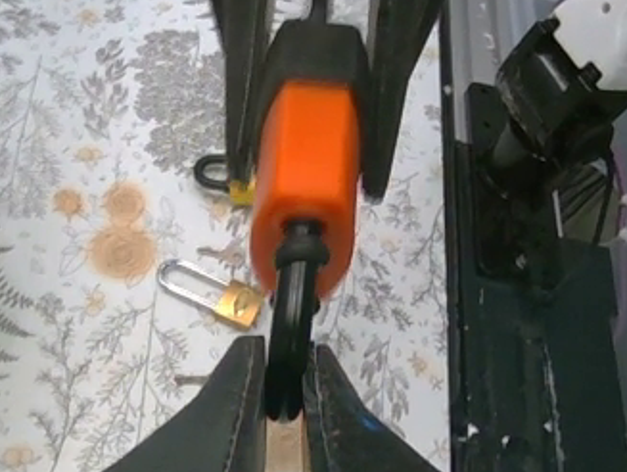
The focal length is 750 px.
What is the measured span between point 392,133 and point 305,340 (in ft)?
0.19

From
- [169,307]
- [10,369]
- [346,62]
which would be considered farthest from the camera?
[169,307]

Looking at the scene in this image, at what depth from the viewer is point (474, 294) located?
1.849ft

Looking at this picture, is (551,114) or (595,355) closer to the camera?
(551,114)

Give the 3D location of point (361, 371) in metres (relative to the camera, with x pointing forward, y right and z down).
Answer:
(0.506, 0.032, 0.091)

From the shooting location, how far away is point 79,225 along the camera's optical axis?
0.52 meters

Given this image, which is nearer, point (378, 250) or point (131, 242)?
point (131, 242)

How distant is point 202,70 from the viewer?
0.62 metres

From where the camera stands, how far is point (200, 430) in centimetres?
9.4

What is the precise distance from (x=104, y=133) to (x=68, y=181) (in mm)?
52

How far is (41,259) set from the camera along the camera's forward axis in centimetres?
49.8

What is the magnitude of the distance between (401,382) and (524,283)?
137mm

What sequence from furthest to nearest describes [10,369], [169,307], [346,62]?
1. [169,307]
2. [10,369]
3. [346,62]

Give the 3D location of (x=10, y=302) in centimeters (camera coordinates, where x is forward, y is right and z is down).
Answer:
(47.7, -19.5, 4.3)

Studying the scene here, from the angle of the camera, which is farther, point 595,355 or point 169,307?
point 595,355

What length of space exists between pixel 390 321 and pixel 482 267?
0.09 meters

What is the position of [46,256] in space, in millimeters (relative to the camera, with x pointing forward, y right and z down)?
(501, -180, 14)

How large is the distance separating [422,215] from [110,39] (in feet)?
0.96

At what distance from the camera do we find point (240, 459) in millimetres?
95

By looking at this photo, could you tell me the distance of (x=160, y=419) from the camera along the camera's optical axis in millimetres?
458

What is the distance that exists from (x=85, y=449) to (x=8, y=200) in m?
0.19

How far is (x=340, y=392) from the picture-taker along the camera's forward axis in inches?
4.39

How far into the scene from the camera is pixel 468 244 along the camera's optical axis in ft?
1.92
